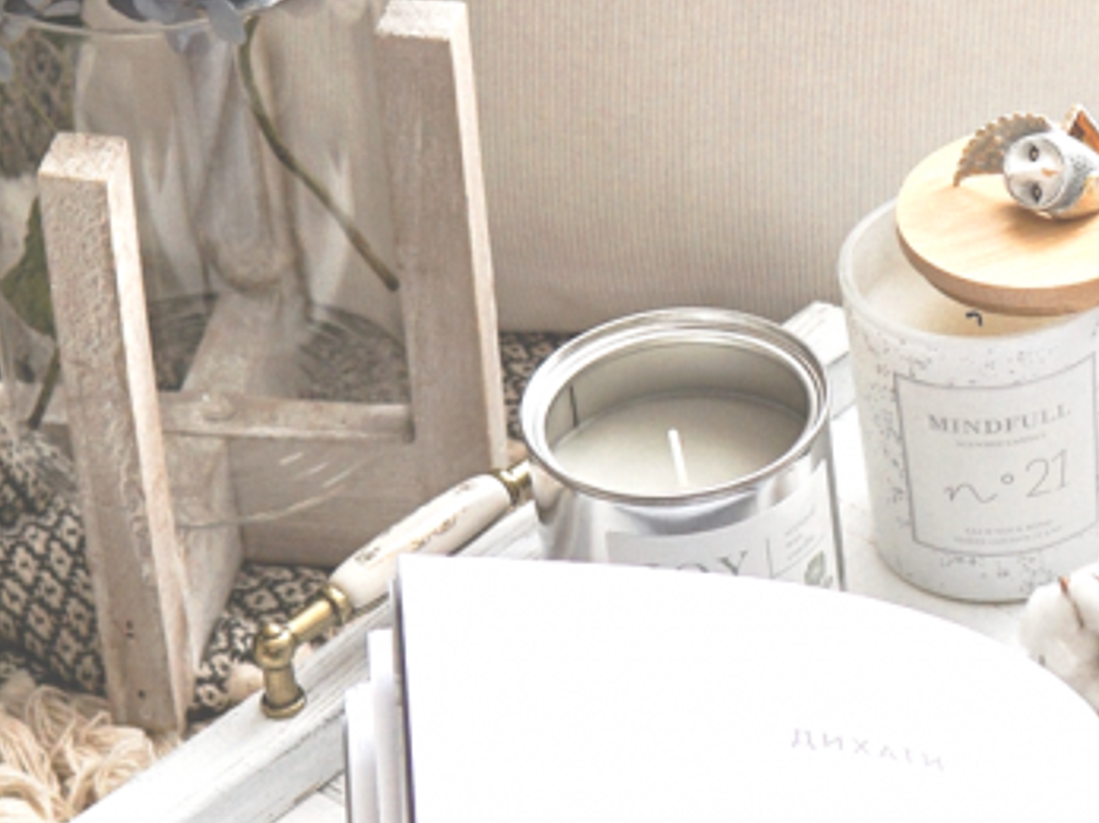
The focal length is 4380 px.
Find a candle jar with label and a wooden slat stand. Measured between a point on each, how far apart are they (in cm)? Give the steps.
Candle jar with label: at (996, 381), depth ≈ 113.4 cm
Wooden slat stand: at (226, 416), depth ≈ 121.6 cm
Offset in the image plane ≈ 21.3 cm
Depth offset = 121.6 − 113.4 = 8.2 cm
Straight-line distance = √(offset in the image plane² + depth offset²) = √(21.3² + 8.2²) = 22.8 cm
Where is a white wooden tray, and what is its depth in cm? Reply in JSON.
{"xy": [267, 815], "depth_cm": 112.0}
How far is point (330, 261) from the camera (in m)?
1.231
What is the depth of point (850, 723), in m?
1.009
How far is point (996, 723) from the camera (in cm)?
103.9
